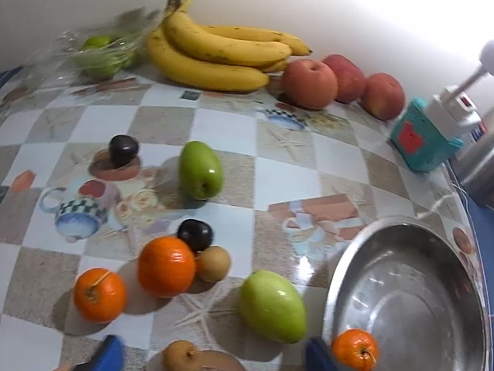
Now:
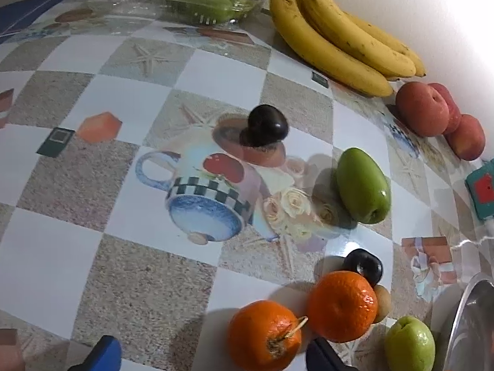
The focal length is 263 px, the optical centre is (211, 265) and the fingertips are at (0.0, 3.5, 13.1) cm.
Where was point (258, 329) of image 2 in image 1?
[82, 283]
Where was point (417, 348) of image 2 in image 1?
[258, 299]
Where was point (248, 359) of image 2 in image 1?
[84, 309]
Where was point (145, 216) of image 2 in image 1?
[43, 231]
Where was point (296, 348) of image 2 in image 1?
[112, 297]
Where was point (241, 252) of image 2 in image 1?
[99, 243]
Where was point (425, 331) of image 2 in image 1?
[277, 282]
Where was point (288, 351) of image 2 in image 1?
[102, 298]
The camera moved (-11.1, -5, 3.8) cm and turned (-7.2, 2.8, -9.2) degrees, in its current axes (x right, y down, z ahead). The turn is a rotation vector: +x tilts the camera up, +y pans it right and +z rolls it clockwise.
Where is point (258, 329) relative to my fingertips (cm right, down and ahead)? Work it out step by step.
Same point in image 1: (82, 283)
Lens distortion: too large to triangulate
Depth by eye ~ 11.2 cm
Right of the camera = (x - centre x) * depth / focal length = (258 - 211) * 11.2 / 263 = 2.0 cm
Down from the camera = (y - centre y) * depth / focal length = (329 - 265) * 11.2 / 263 = 2.7 cm
From the fingertips = (right, down, depth) - fingertips = (2.0, 2.7, 11.2) - (0.0, 3.5, 13.1) = (2.0, -0.8, -1.9) cm
Is that point where the fingertips would close? maybe
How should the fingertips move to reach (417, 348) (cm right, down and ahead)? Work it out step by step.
Same point in image 1: (258, 299)
Lens distortion: too large to triangulate
Depth by eye ~ 12.3 cm
Right of the camera ~ 13.1 cm
Down from the camera ~ 5.3 cm
From the fingertips = (right, down, depth) - fingertips = (13.1, 5.3, 12.3) - (0.0, 3.5, 13.1) = (13.1, 1.8, -0.8) cm
Is that point where the fingertips would close? no
